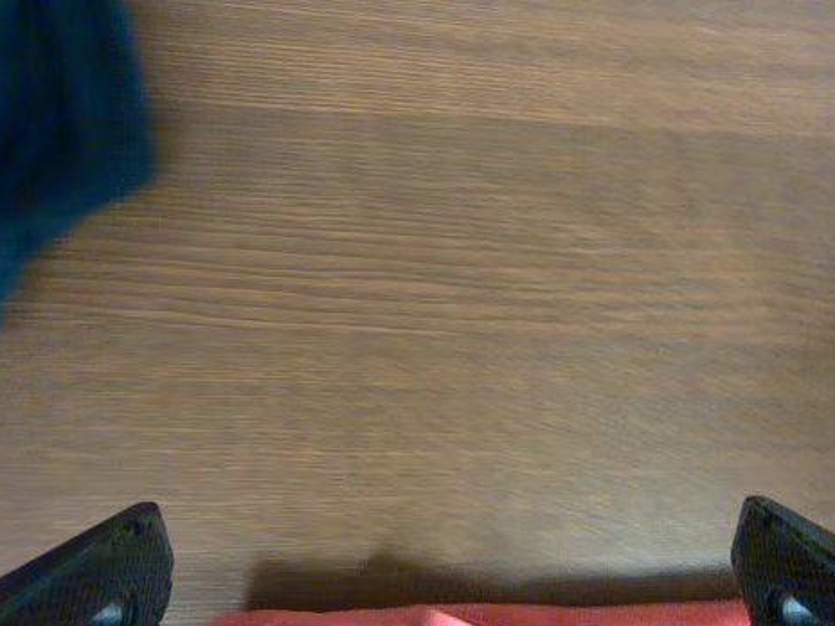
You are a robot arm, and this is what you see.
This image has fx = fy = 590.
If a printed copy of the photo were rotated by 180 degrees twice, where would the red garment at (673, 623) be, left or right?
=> right
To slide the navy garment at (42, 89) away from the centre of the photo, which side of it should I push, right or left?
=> right
